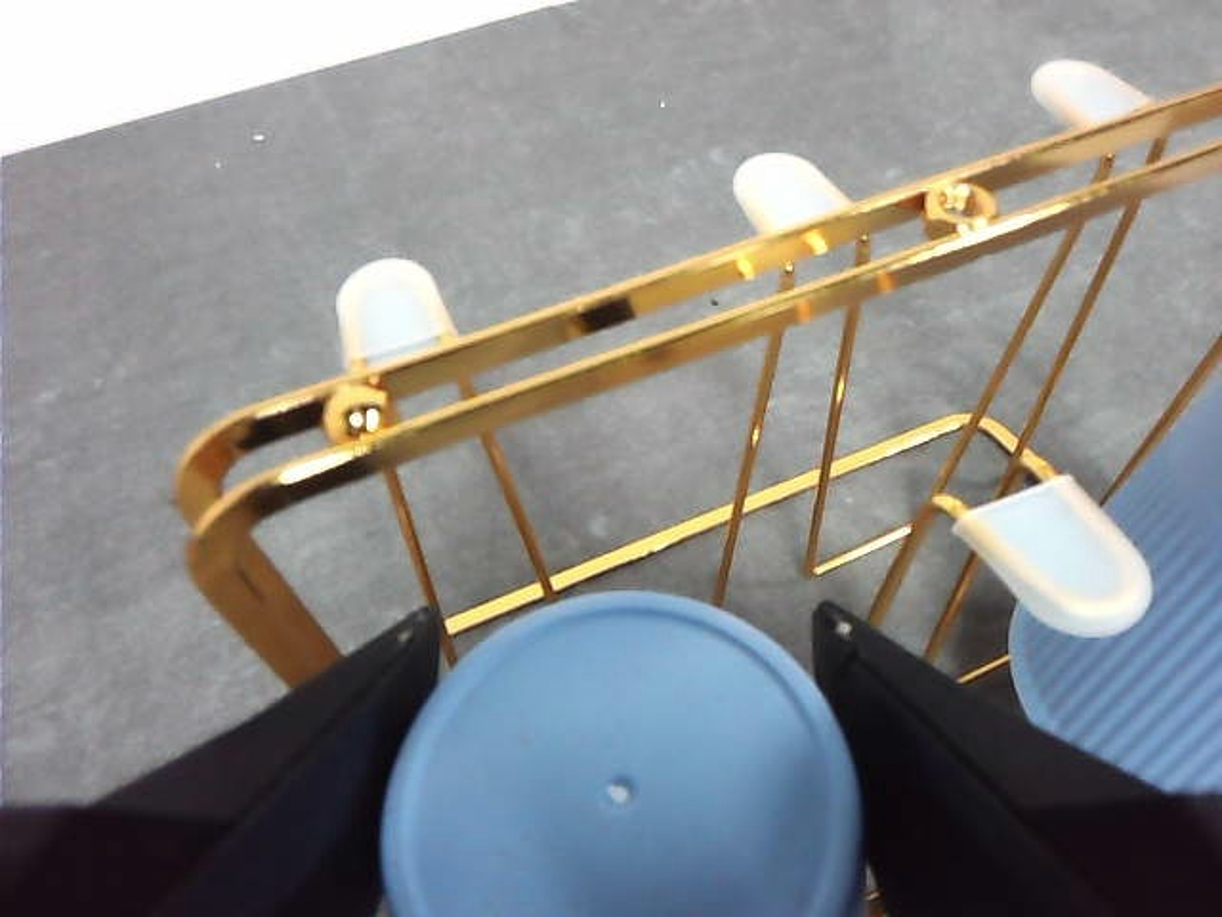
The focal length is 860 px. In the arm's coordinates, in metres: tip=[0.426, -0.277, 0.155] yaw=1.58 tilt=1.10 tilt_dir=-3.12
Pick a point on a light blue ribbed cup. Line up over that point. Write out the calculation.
Light blue ribbed cup: pixel (625, 755)
Spot straight below the gripper: (647, 904)
Gap right in the image ≈ 0.002 m
Gap up in the image ≈ -0.028 m, ignoring height (the point only appears above the landing spot because of the viewpoint)
Image right, in the arm's axes = (cos(yaw), sin(yaw)) = (cos(1.58), sin(1.58)) = (-0.009, 1.000)
Image up, in the arm's axes = (-sin(yaw), cos(yaw)) = (-1.000, -0.009)
Move = gap right × image right + gap up × image up = 0.002 × (-0.009, 1.000) + (-0.028) × (-1.000, -0.009) = (0.028, 0.002) m
New position = tip + move = (0.426, -0.277) + (0.028, 0.002) = (0.454, -0.275) m
Distance to move = √(0.028² + 0.002²) = 0.028 m
Lined up already (within 0.02 m)? 0.028 ≥ 0.02, so no
